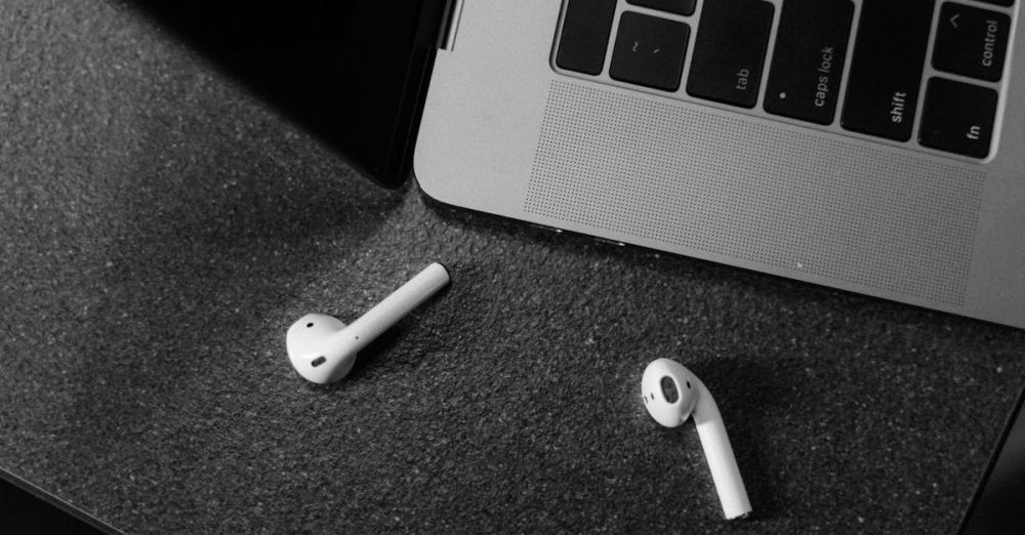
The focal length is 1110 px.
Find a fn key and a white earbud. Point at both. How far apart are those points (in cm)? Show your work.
Fn key: pixel (957, 118), depth ≈ 24.9 cm
White earbud: pixel (342, 342), depth ≈ 25.3 cm
Gap in the image plane ≈ 14.8 cm
Depth gap = 25.3 - 24.9 = 0.4 cm
Total distance = √(gap in the image plane² + depth gap²) = √(14.8² + 0.4²) = 14.8 cm
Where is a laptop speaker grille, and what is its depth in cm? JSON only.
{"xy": [755, 191], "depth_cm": 25.3}
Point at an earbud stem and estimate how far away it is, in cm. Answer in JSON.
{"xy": [720, 455], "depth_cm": 25.3}
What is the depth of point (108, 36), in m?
0.27
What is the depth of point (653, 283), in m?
0.26
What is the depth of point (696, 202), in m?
0.25
